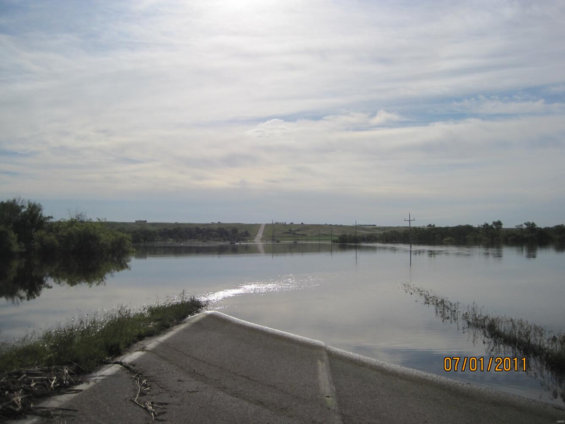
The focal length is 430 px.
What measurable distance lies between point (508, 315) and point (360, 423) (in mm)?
12809

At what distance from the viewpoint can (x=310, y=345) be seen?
974 centimetres

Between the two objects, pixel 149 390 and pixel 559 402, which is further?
pixel 559 402

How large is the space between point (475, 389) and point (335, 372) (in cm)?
241

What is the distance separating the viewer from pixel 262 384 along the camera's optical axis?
278 inches

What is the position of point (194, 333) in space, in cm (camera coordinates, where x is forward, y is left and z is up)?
(1061, 216, -296)

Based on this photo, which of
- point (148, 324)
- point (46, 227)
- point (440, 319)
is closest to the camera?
point (148, 324)

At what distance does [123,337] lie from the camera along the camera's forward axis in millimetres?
9062

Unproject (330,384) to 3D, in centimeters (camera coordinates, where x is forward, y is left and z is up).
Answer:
(723, -81, -287)

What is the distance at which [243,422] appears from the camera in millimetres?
5672

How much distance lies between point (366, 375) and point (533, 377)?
4017 mm

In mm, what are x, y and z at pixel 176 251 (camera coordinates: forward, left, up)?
(70375, 17253, -6483)

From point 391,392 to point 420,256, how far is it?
5193cm

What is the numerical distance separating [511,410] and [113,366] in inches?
254

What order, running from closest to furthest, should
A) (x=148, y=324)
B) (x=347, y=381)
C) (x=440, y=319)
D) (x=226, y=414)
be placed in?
(x=226, y=414) < (x=347, y=381) < (x=148, y=324) < (x=440, y=319)

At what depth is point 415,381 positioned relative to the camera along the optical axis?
7727 mm

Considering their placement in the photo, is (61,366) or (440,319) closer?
(61,366)

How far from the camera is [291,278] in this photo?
30.0 meters

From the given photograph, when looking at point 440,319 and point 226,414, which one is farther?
point 440,319

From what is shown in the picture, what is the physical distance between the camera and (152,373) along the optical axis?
731 centimetres

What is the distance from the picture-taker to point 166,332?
10.7 m

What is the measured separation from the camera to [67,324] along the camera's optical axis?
11.8 metres

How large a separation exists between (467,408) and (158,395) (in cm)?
464
